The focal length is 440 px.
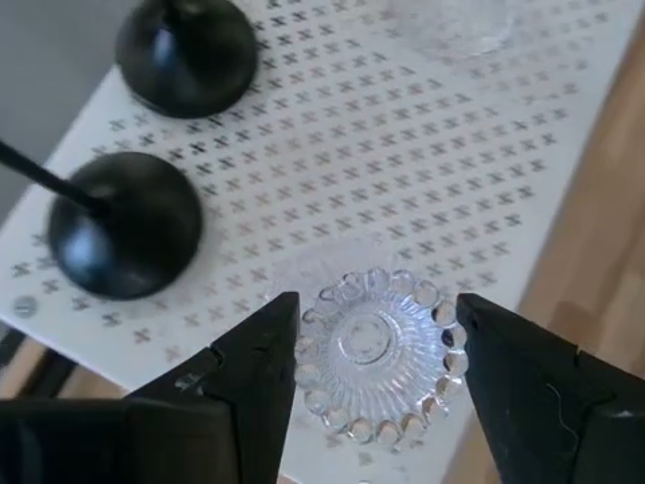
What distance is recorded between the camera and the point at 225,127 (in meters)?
0.209

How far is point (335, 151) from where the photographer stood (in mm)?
209

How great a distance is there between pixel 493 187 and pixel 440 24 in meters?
0.091

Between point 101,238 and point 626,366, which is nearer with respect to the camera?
point 101,238

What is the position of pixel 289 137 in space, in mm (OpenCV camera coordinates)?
(-16, -50, 210)

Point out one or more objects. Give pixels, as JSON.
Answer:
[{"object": "clear glass holder", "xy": [374, 352]}]

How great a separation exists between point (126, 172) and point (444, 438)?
0.577 feet

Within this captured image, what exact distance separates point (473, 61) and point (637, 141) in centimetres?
26.9

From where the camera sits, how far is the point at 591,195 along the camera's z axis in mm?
375

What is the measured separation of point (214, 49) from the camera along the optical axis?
199 mm

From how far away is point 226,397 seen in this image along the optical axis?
61 millimetres

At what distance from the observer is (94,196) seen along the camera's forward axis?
16.2cm

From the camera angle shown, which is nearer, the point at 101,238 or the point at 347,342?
the point at 347,342

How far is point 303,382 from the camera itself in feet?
0.313

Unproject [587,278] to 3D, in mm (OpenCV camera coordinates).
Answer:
(226, 32, 360)

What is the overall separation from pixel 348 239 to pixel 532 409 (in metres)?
0.137

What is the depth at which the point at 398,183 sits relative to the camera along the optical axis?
0.207 metres

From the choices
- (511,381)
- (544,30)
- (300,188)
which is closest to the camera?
(511,381)
